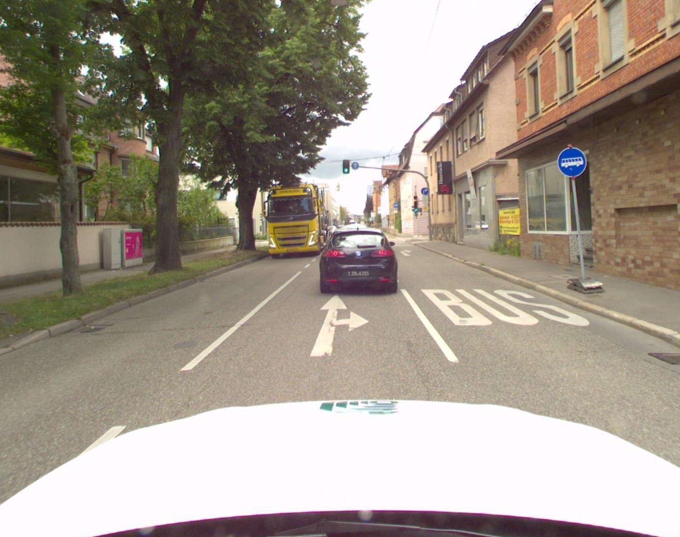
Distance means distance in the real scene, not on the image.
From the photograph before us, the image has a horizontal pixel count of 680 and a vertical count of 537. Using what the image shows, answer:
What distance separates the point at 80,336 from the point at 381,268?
5.53 m

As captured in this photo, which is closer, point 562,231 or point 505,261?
point 562,231

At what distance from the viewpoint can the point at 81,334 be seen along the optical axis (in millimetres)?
8064

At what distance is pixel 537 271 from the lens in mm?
12979

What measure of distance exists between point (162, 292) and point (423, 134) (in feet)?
142

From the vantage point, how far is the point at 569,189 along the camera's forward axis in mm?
13413

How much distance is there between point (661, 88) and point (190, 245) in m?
25.7

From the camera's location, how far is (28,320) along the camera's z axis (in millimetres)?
8241

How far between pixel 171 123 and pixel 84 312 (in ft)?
27.4

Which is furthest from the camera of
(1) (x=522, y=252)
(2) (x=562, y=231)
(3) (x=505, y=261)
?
(1) (x=522, y=252)

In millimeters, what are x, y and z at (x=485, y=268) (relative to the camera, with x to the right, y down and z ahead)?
(4612, -27, 15182)

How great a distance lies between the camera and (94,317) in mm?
9201

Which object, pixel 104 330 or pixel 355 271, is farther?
pixel 355 271

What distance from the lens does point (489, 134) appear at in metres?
20.8

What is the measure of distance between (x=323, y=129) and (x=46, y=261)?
17.7m

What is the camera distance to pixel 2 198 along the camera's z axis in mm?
20498

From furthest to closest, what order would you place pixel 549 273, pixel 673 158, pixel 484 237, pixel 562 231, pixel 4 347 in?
pixel 484 237 > pixel 562 231 > pixel 549 273 > pixel 673 158 > pixel 4 347

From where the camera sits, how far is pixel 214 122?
65.5ft

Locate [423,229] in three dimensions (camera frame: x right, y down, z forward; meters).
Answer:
(9.03, -4.25, 51.57)

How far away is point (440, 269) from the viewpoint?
52.8 feet

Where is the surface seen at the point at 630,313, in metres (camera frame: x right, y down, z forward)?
(4.50, 0.67, 7.47)

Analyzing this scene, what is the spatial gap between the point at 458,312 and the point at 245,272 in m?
11.0

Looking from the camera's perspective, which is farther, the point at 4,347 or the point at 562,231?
the point at 562,231
